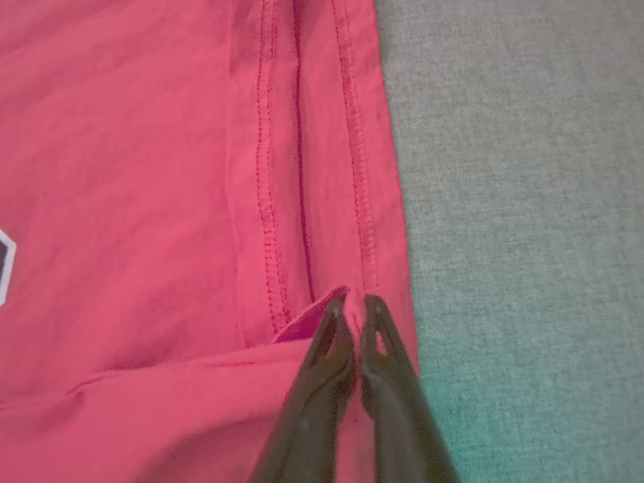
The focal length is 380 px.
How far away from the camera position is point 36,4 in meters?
0.19

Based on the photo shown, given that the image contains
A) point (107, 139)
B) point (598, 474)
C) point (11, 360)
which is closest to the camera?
point (598, 474)

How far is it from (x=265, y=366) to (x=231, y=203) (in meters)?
0.06

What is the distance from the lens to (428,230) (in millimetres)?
134

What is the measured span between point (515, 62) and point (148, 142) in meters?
0.15

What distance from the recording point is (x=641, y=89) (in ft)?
0.46

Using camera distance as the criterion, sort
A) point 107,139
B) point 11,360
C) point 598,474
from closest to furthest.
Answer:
point 598,474 < point 11,360 < point 107,139

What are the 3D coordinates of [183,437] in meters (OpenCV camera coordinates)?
(-0.041, 0.058, 0.110)

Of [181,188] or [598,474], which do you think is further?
[181,188]

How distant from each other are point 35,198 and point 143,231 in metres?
0.05

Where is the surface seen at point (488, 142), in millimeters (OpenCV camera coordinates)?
(62, -37, 141)

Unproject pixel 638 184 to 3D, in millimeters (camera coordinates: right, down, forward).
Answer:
(114, -21, 129)

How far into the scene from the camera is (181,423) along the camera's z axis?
0.11 metres

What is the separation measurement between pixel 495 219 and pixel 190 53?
13.9 centimetres

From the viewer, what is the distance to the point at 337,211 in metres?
0.13

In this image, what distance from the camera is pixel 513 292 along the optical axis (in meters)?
0.12

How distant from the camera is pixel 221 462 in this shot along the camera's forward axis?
0.361 feet

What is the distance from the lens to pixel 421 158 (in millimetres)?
142

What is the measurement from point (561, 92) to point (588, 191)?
4.1 centimetres

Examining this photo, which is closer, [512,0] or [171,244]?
[171,244]

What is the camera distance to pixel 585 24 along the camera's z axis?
15.2cm

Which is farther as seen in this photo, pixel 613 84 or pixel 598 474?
pixel 613 84

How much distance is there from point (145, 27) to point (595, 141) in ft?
0.62
